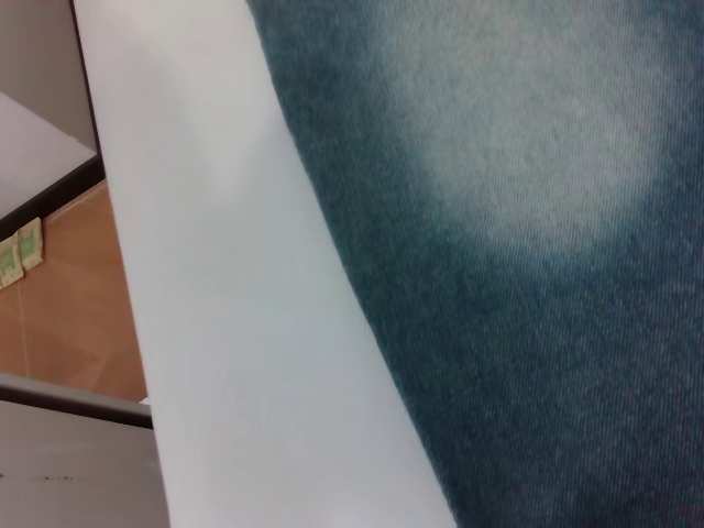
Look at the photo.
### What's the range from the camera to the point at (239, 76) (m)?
Roughly 0.298 metres.

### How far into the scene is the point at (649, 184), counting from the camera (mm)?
Around 210 millimetres.

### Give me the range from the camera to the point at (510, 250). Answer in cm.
Its depth is about 22.0 centimetres.

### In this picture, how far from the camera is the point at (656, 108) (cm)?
The point at (656, 108) sits about 21.7 centimetres away.

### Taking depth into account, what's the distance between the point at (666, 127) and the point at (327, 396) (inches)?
5.6 inches

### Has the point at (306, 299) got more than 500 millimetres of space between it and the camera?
no

